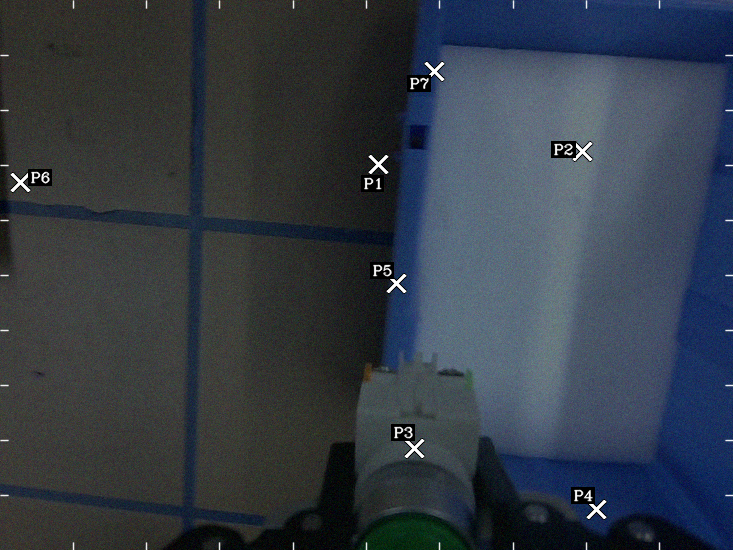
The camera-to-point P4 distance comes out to 35.8 centimetres.
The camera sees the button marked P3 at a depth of 13.5 centimetres.
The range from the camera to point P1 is 36.6 centimetres.
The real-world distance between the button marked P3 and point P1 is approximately 26.1 centimetres.
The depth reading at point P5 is 26.0 centimetres.
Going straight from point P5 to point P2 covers 18.0 centimetres.
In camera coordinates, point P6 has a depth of 38.6 centimetres.
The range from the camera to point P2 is 35.2 centimetres.
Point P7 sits 25.3 centimetres from the camera.
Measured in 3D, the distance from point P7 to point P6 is 31.8 centimetres.
